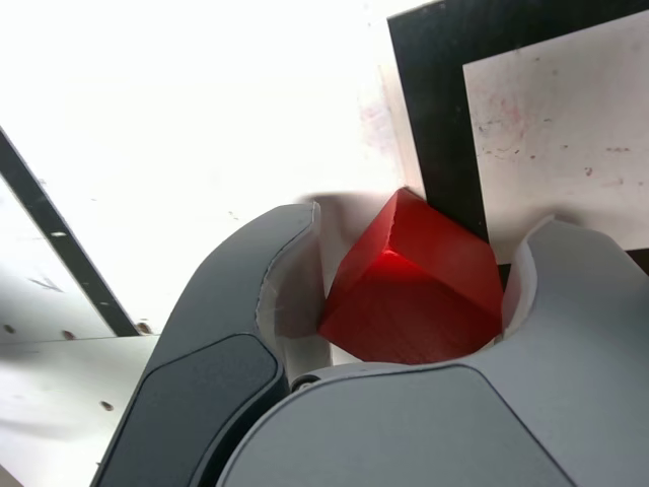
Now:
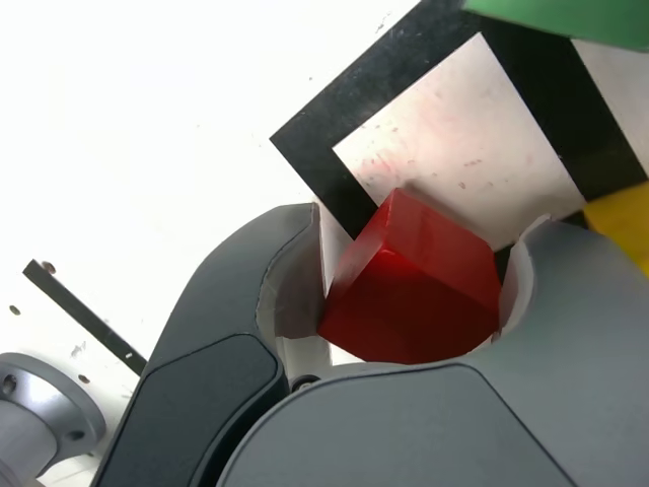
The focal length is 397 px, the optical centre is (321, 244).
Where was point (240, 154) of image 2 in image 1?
[336, 25]
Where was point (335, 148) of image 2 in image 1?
[466, 67]
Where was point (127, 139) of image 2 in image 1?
out of view
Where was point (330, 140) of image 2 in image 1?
[466, 53]
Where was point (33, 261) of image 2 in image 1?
out of view
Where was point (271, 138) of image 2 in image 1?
[390, 19]
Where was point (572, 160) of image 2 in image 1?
out of view
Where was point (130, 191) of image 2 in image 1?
[150, 16]
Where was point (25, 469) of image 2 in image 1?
out of view
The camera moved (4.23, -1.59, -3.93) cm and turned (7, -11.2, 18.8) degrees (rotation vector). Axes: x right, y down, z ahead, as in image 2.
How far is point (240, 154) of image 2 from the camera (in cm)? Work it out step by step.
Match in image 1: (336, 25)
Lens distortion: small
Corrected for the turn = (336, 25) rotated by (-7, 11.2, -18.8) degrees = (350, 76)
Parallax in x = 350 - 240 = 110 px
Pixels from centre = 350 - 321 = 29 px
Depth = (focal length * move right - pixels from centre * move ahead) / parallax = (397 * 4.23 - 29 * (-3.93)) / 110 = (1679.31 - (-113.97)) / 110 = 1793.28 / 110 = 16.3 cm
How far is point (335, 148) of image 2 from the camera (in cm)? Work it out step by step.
Match in image 1: (466, 67)
Lens distortion: small
Corrected for the turn = (466, 67) rotated by (-7, 11.2, -18.8) degrees = (488, 60)
Parallax in x = 488 - 335 = 153 px
Pixels from centre = 488 - 321 = 167 px
Depth = (focal length * move right - pixels from centre * move ahead) / parallax = (397 * 4.23 - 167 * (-3.93)) / 153 = (1679.31 - (-656.31)) / 153 = 2335.62 / 153 = 15.3 cm
